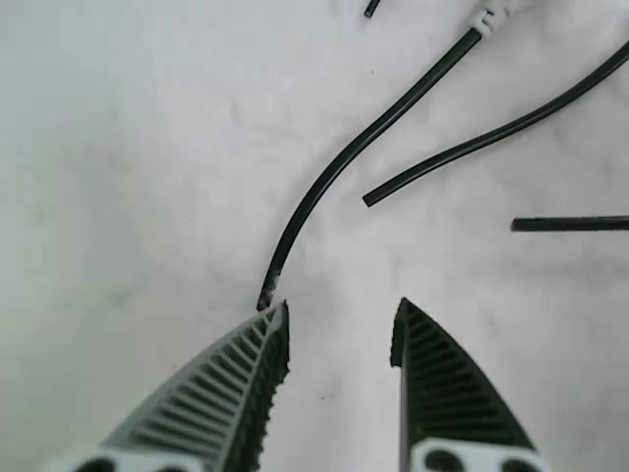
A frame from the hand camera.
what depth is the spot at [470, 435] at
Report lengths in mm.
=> It's 85 mm away.
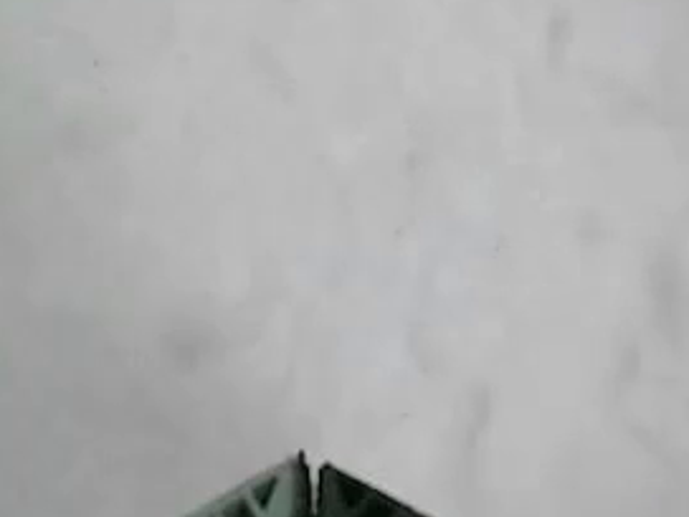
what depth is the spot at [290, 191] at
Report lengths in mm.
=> It's 183 mm away.
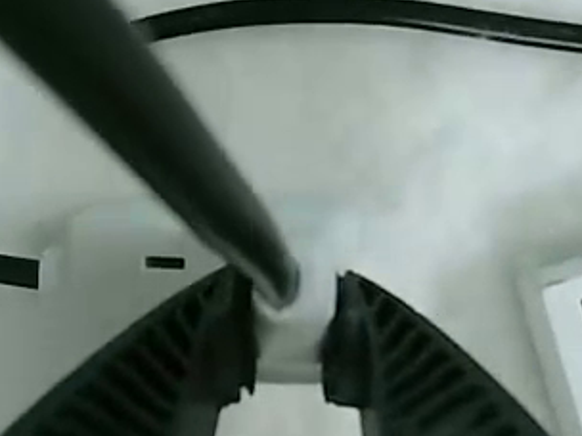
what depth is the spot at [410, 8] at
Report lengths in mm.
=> It's 134 mm away.
